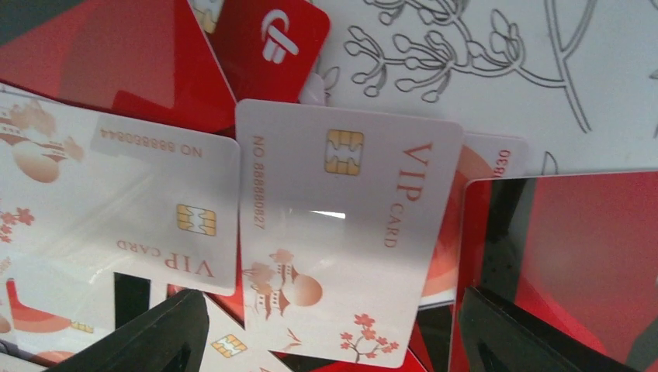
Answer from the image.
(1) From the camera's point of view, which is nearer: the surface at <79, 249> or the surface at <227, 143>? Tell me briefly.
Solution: Looks like the surface at <227, 143>.
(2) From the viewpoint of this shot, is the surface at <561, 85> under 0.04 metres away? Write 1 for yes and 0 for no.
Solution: 0
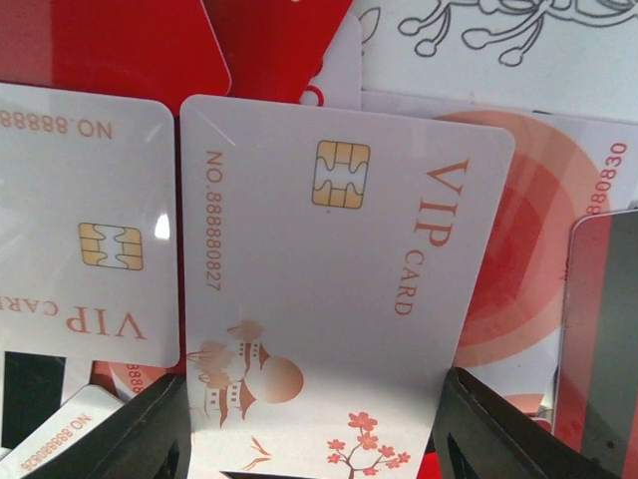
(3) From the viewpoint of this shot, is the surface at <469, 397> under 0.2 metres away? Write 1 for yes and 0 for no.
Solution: 1
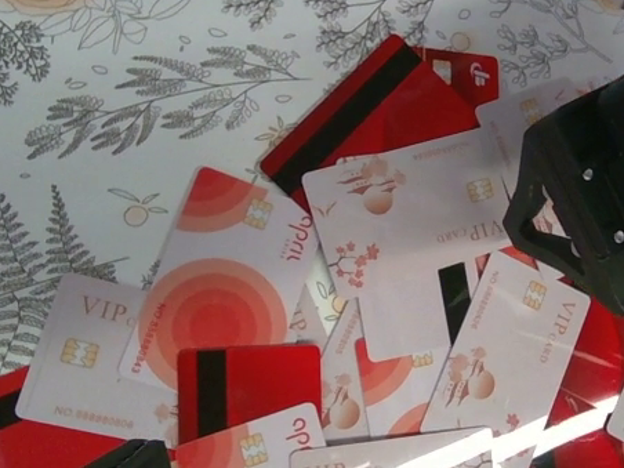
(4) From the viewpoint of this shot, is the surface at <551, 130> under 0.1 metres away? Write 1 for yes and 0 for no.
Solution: 0
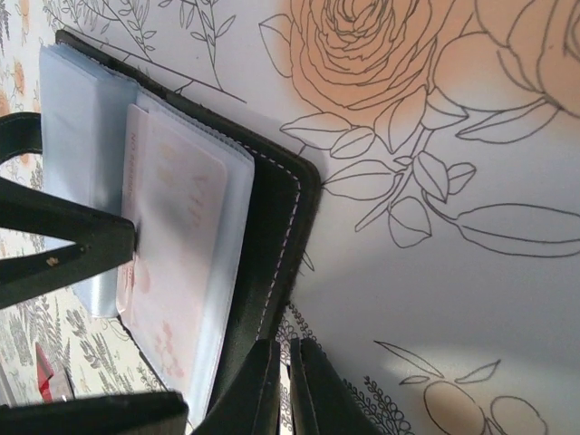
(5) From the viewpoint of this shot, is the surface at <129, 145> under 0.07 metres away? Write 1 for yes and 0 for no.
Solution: 0
